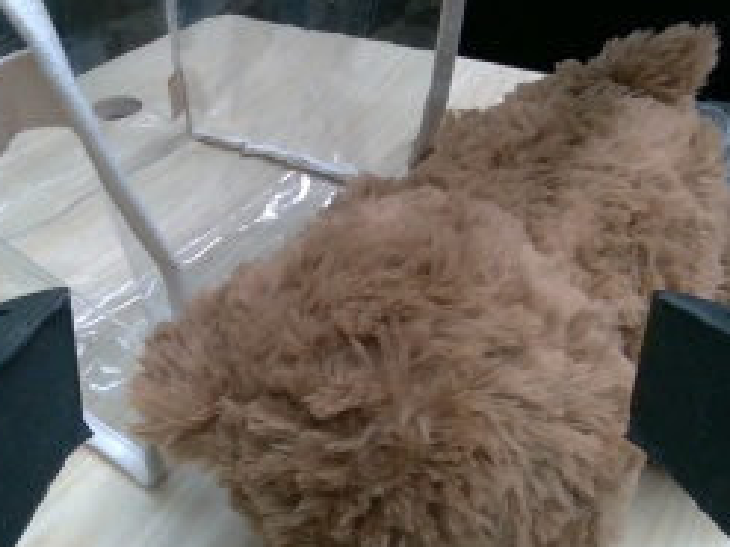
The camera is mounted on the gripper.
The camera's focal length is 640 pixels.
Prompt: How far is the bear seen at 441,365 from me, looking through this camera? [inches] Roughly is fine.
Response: 6

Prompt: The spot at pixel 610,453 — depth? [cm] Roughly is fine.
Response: 15

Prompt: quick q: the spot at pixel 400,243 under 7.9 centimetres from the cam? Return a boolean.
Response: False

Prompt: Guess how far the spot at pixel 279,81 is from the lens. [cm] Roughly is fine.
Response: 42

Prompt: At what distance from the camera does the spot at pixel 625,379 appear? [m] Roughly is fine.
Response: 0.15

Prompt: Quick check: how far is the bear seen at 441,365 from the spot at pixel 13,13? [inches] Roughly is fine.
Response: 5

